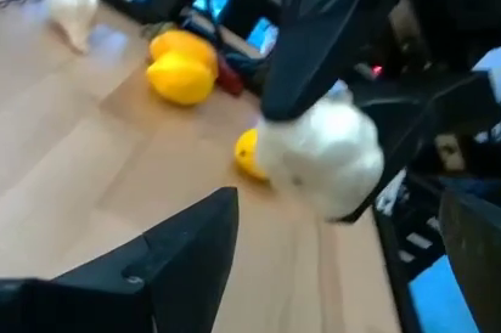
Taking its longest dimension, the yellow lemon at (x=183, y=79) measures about 6.5 centimeters.
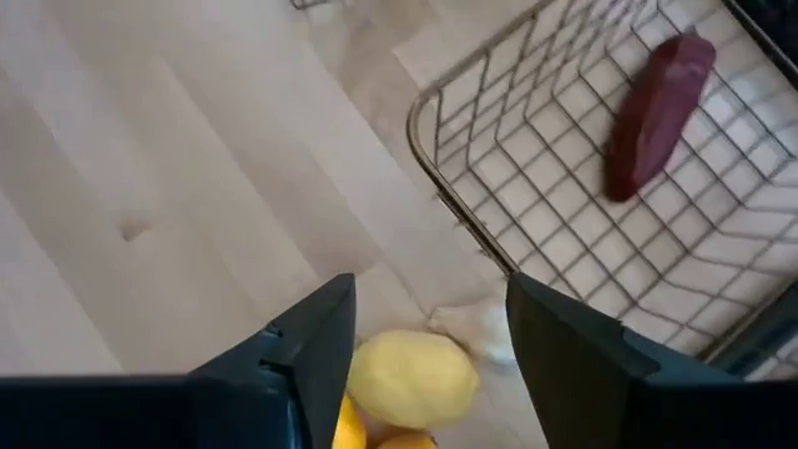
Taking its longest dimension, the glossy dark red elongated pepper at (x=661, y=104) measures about 12.4 centimeters.
